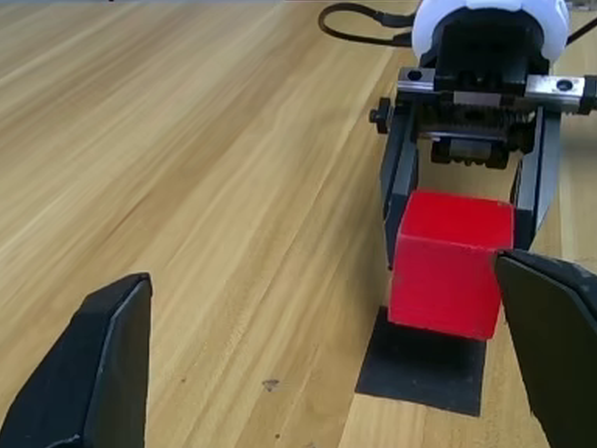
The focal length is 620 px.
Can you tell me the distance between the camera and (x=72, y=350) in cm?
8.9

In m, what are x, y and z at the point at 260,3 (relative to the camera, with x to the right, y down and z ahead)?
(-0.047, -0.268, 0.763)

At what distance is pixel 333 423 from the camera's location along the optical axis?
24.1 cm

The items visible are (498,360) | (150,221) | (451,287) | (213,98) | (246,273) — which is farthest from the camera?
(213,98)

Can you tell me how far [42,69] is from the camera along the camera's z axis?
613 mm

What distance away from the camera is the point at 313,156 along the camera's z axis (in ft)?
1.400

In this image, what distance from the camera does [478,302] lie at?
23.6 centimetres

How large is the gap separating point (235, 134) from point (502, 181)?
0.191 meters

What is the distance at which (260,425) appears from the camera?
24.1 cm

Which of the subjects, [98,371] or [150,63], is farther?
[150,63]

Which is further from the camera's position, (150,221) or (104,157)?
(104,157)

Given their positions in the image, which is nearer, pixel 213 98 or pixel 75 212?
pixel 75 212

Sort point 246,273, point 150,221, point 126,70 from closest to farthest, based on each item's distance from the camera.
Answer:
1. point 246,273
2. point 150,221
3. point 126,70

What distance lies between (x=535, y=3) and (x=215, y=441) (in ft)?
0.741

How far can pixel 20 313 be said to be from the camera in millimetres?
302

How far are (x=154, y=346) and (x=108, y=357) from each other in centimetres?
19.9

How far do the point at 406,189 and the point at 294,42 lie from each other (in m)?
0.399

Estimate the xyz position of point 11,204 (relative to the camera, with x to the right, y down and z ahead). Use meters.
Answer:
(-0.190, -0.013, 0.394)

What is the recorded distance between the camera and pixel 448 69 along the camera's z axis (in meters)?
0.269

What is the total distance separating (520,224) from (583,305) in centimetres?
16.5

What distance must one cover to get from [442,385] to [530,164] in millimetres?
100

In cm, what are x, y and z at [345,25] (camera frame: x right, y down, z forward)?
(4.9, -20.8, 66.4)

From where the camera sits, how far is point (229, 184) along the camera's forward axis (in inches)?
15.83
